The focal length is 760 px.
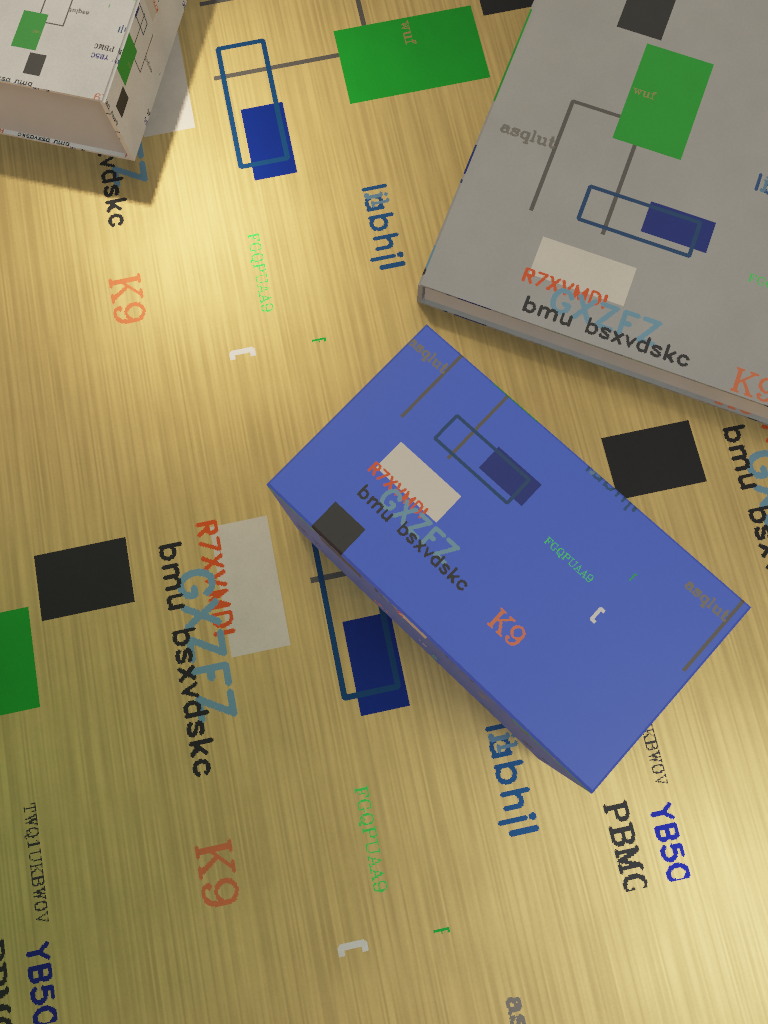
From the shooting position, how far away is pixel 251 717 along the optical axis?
0.924 ft

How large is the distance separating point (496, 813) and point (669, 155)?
267 millimetres

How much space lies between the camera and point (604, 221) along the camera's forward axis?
0.993ft

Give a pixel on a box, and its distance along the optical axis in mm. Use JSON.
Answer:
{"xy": [507, 558], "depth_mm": 215}

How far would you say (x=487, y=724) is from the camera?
0.280 m

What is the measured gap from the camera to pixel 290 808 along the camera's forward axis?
27.5cm

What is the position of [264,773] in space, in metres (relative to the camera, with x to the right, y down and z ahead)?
(-0.044, 0.096, 0.278)

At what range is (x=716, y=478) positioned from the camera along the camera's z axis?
0.298 meters

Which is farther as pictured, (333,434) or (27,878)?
(27,878)

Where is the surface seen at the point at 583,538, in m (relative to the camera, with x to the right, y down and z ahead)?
(0.057, 0.008, 0.216)

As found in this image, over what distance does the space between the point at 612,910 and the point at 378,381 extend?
202 mm

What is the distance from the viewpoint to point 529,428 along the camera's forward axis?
22.2 centimetres

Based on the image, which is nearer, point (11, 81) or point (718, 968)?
point (718, 968)

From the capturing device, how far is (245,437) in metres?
0.303

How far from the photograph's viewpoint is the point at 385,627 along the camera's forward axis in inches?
11.32

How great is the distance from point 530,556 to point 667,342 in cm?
12.9

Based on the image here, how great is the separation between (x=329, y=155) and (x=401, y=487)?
0.184m

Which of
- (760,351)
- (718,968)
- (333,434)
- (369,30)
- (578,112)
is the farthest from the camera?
(369,30)
